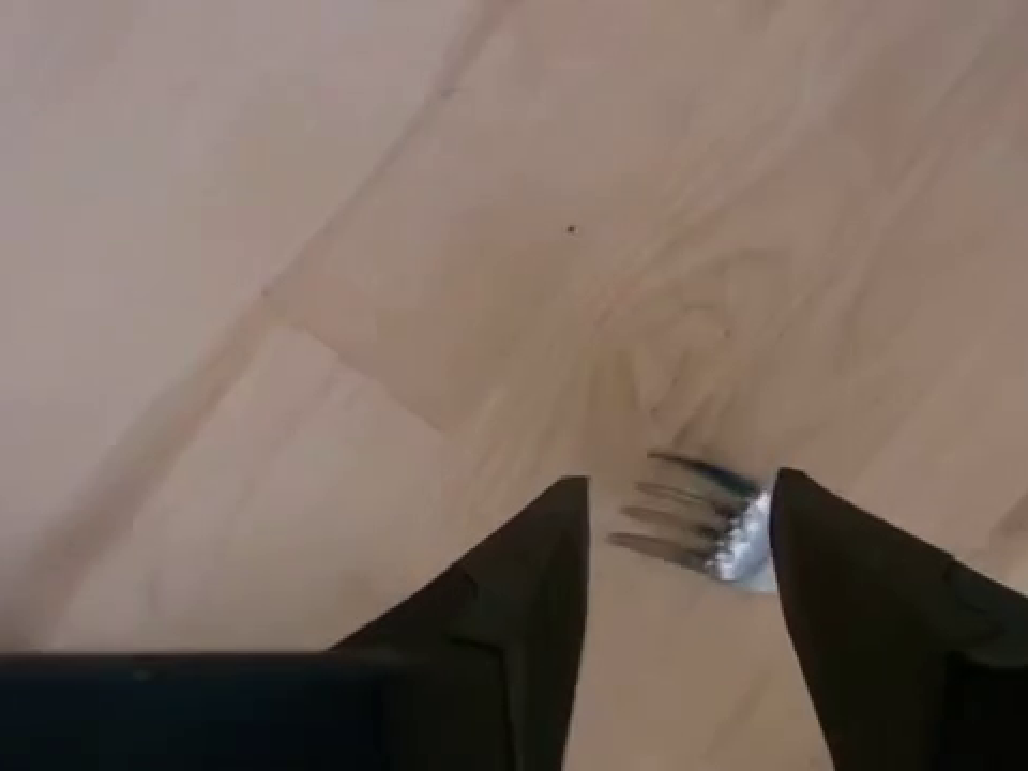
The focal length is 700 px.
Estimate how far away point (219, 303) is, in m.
0.154
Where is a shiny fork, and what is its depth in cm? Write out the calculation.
Position in the image: (709, 538)
Endpoints: (690, 568), (725, 467)
Apparent size = √((725 − 690)² + (568 − 467)²) = 107 px
Physical size ≈ 2.8 cm
Distance from the camera = focal length × physical size / apparent size = 700 × 2.8 / 107 = 18.3 cm
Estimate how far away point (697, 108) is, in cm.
16.3
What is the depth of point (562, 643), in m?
0.084
